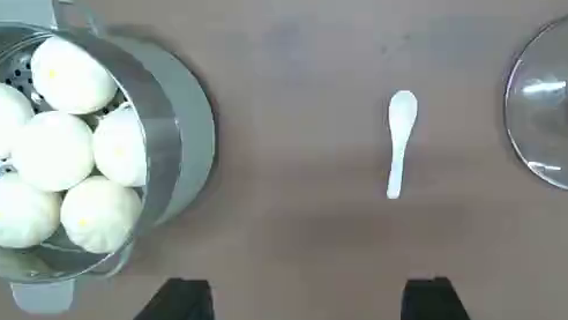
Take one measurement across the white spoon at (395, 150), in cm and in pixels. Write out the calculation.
Actual span ≈ 14.5 cm
Edge pixels: (388, 198), (406, 91)
Apparent span = √((406 - 388)² + (198 - 91)²) = 109 px
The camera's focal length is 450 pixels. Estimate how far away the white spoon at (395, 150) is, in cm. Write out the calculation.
Distance from the camera = focal length · actual span / apparent span = 450 · 14.5 / 109 = 59.9 cm
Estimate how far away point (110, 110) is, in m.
0.461
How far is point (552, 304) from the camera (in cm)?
62.8
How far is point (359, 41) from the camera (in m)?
0.576
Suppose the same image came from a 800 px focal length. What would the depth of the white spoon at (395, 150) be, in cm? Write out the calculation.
Distance from the camera = focal length · actual span / apparent span = 800 · 14.5 / 109 = 106.4 cm
